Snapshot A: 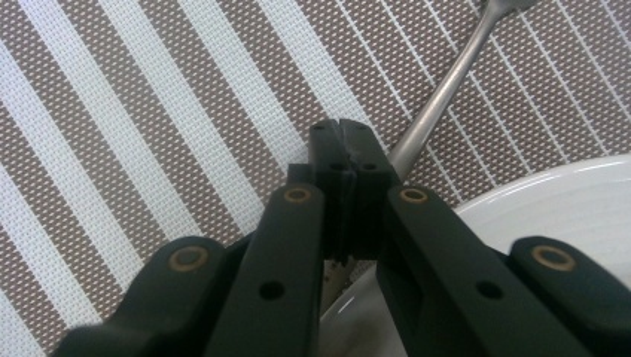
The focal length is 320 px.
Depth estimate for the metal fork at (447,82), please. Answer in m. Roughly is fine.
approx. 0.11 m
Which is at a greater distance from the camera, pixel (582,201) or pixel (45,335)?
pixel (45,335)
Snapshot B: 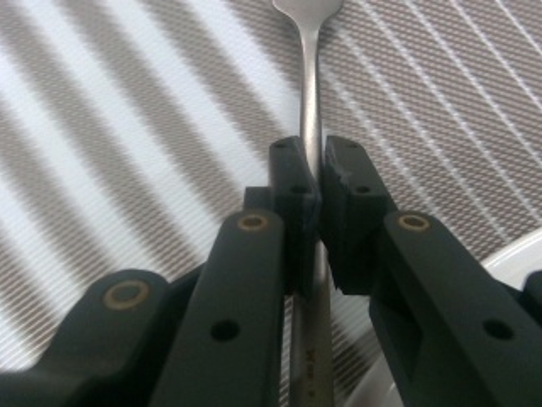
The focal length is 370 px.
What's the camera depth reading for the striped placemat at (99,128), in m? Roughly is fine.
approx. 0.12 m
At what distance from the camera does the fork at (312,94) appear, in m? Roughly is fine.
approx. 0.12 m
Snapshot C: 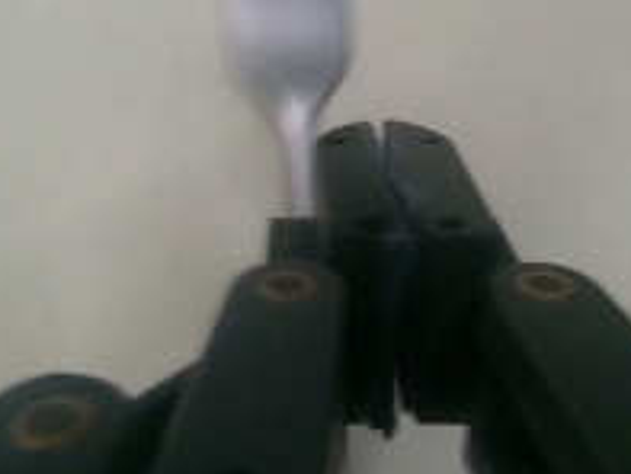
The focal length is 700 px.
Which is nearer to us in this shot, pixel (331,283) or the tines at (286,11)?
pixel (331,283)
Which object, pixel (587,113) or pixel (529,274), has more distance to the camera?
pixel (587,113)
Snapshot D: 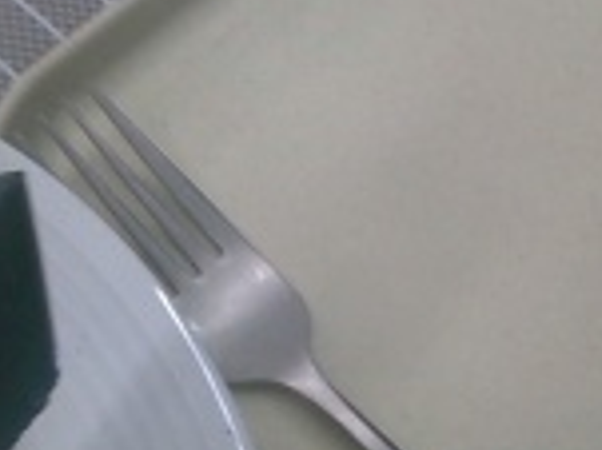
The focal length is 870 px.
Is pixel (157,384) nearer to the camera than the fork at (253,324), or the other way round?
pixel (157,384)
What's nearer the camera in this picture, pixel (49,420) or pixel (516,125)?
pixel (49,420)
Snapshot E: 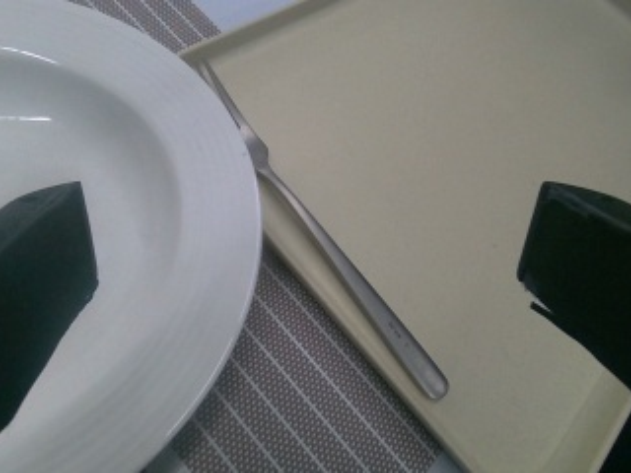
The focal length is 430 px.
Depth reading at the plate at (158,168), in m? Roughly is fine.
approx. 0.17 m
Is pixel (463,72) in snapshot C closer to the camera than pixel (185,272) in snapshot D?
yes
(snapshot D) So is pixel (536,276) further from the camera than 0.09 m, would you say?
yes
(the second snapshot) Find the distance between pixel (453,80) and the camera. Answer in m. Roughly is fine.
approx. 0.12 m
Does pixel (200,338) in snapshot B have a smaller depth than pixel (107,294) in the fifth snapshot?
yes
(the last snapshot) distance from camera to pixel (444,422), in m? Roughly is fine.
approx. 0.19 m
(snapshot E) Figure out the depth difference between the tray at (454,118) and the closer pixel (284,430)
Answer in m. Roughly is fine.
approx. 0.09 m
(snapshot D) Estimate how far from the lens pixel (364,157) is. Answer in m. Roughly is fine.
approx. 0.18 m
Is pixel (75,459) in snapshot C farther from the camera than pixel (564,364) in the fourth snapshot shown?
no
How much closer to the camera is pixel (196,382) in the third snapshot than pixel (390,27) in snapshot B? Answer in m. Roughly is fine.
0.06 m
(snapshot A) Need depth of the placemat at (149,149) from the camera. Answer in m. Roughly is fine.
approx. 0.11 m
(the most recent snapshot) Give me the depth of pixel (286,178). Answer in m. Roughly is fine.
approx. 0.21 m
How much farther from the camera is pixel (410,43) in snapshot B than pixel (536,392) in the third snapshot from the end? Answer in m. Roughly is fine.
0.06 m
